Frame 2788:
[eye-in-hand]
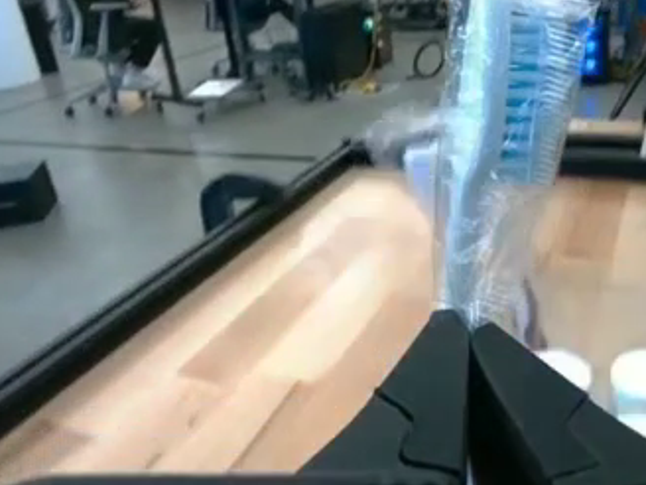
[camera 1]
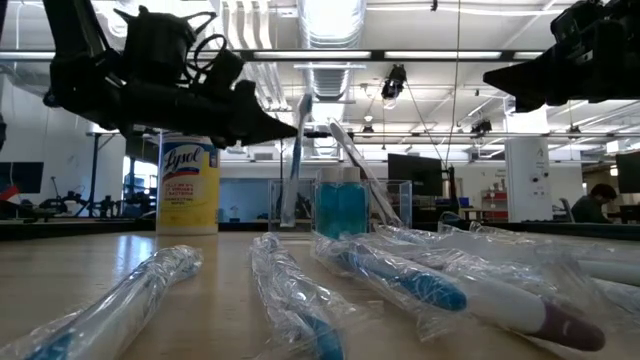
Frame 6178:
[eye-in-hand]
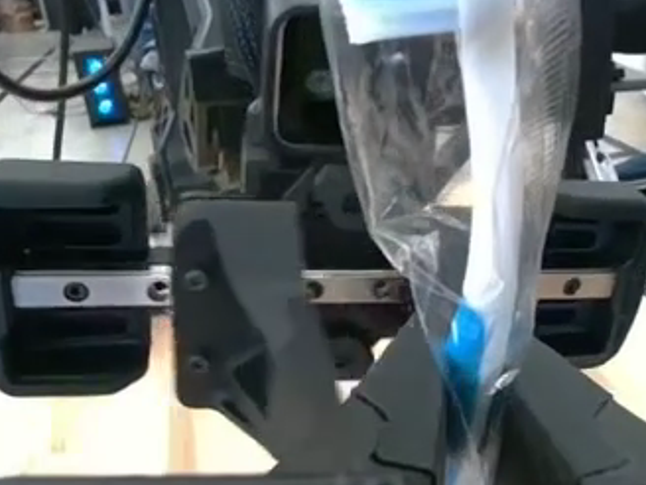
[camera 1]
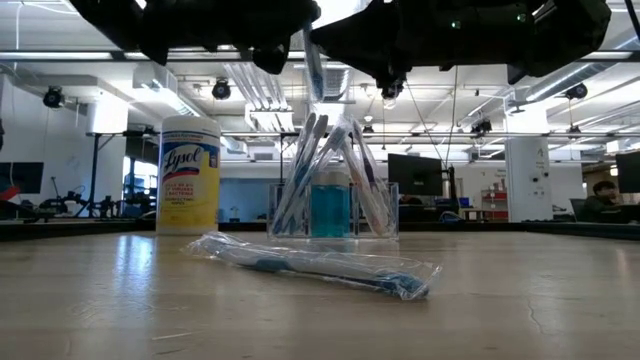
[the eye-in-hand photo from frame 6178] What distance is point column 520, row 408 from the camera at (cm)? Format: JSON {"estimate_cm": 7.4}
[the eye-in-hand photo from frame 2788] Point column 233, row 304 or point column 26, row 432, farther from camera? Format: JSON {"estimate": "point column 233, row 304"}
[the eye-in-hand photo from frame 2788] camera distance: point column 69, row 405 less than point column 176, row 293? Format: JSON {"estimate": true}
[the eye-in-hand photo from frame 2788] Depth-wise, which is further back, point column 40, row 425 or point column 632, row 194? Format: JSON {"estimate": "point column 632, row 194"}
